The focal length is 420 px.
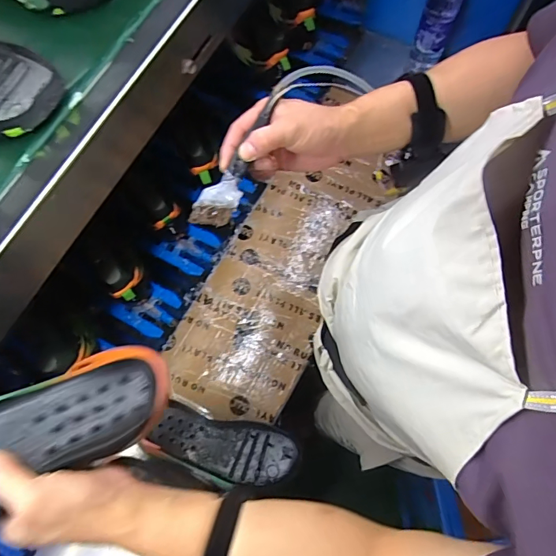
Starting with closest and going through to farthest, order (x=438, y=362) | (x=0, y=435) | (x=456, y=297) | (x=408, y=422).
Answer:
(x=456, y=297) → (x=438, y=362) → (x=408, y=422) → (x=0, y=435)

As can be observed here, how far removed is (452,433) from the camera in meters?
0.256

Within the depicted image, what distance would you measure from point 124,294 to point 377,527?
0.554 meters

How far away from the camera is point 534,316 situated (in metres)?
0.214

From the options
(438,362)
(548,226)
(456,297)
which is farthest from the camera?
(438,362)

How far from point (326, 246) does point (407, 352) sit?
54.0cm

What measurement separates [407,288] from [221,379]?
1.747 ft

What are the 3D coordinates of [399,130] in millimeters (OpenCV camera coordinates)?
(129, -156, 451)

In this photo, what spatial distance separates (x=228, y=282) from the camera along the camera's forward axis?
811mm

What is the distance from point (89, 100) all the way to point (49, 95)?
0.193 feet

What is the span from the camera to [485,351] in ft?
0.736

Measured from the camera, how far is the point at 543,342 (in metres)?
0.206

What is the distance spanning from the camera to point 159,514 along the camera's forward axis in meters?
0.350

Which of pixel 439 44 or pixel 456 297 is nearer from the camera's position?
pixel 456 297

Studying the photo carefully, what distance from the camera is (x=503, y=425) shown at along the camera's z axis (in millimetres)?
214

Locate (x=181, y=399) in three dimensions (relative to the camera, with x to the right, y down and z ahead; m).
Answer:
(-0.168, 0.213, 0.739)

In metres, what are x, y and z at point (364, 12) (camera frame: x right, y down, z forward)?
(0.206, -0.631, 1.018)

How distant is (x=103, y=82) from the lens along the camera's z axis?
47.7 centimetres

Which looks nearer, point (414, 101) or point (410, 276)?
point (410, 276)

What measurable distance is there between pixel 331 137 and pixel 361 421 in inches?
13.53

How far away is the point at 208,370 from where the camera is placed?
75.8 centimetres

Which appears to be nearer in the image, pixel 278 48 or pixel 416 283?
pixel 416 283

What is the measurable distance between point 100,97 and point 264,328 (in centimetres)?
45.3
